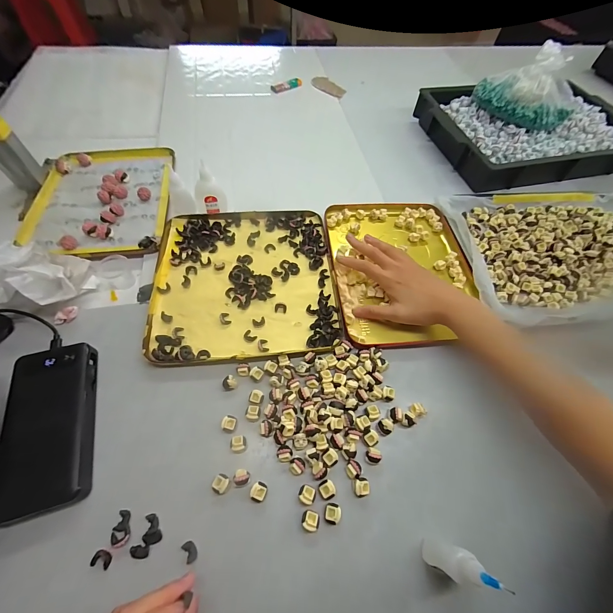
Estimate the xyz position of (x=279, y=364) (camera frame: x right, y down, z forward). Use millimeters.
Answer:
(-32, 69, 346)

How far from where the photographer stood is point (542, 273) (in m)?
0.43

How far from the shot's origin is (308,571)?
0.855 feet

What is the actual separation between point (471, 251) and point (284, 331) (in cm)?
30.0

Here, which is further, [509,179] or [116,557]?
[509,179]

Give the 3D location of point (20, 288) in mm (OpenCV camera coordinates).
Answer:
(-311, -20, 316)

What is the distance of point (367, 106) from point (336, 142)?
173 mm

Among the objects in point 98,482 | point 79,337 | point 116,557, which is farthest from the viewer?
point 79,337

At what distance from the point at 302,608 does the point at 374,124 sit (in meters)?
0.81

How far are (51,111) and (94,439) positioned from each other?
688 mm

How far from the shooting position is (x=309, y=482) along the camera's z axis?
0.29 meters

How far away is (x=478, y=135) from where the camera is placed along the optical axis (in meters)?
0.55

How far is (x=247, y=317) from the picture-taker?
0.38 metres

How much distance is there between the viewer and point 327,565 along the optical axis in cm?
26.4

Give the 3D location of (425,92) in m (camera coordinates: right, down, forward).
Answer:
(0.250, -0.452, 0.613)

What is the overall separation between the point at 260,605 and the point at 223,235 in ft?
1.39

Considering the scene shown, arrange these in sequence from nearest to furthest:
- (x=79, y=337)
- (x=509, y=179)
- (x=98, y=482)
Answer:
(x=98, y=482) < (x=79, y=337) < (x=509, y=179)

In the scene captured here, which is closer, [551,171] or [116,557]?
[116,557]

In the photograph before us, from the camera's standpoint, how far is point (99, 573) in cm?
24.9

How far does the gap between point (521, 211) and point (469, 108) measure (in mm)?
244

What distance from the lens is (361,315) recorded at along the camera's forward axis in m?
0.39

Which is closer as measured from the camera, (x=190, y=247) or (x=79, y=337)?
(x=79, y=337)

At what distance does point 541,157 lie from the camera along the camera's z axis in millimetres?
528
